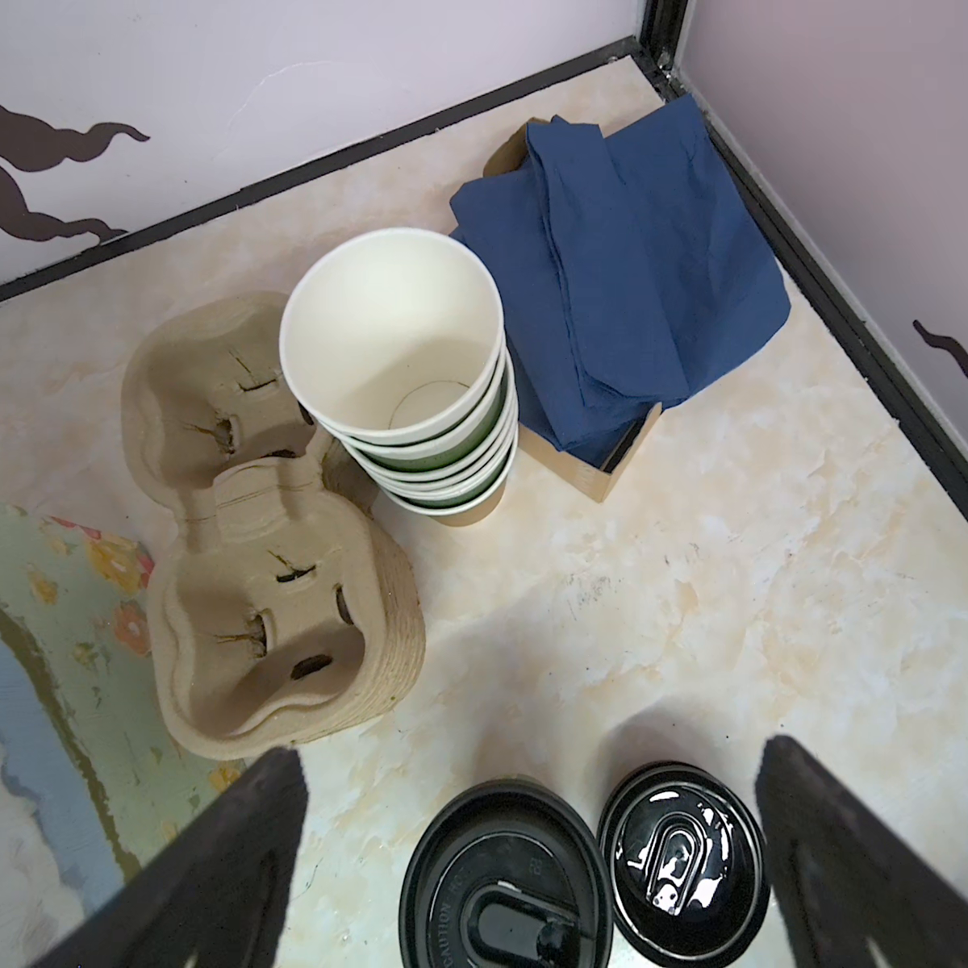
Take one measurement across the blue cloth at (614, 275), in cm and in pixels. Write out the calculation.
Actual size ≈ 20.9 cm
Opposite edges: (537, 124), (680, 402)
Apparent size = √((680 - 537)² + (402 - 124)²) = 313 px
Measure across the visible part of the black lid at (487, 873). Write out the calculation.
Actual size ≈ 8.1 cm
Opposite edges: (406, 873), (599, 873)
Apparent size = 599 - 406 = 193 px
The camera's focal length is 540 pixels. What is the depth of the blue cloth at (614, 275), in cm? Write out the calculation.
Depth = focal length × actual size / apparent size = 540 × 20.9 / 313 = 36.1 cm
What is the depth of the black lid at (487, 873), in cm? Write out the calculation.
Depth = focal length × actual size / apparent size = 540 × 8.1 / 193 = 22.7 cm
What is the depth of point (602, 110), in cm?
51.1
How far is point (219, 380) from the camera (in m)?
0.317
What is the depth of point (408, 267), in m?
0.242
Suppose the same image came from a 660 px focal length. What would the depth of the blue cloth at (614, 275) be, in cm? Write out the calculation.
Depth = focal length × actual size / apparent size = 660 × 20.9 / 313 = 44.1 cm
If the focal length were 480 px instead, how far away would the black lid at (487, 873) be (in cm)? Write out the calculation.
Depth = focal length × actual size / apparent size = 480 × 8.1 / 193 = 20.1 cm
